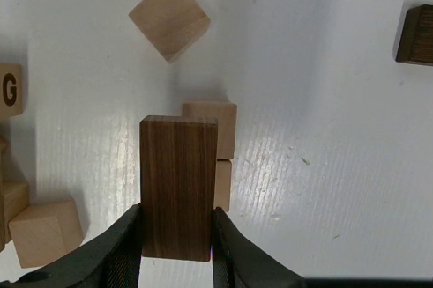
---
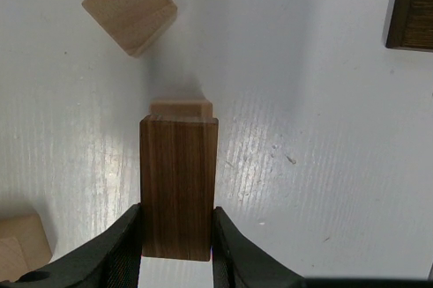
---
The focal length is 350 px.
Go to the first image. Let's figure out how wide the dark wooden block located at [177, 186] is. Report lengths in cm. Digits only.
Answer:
3.0
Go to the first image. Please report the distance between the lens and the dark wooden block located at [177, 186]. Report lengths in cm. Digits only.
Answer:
13.6
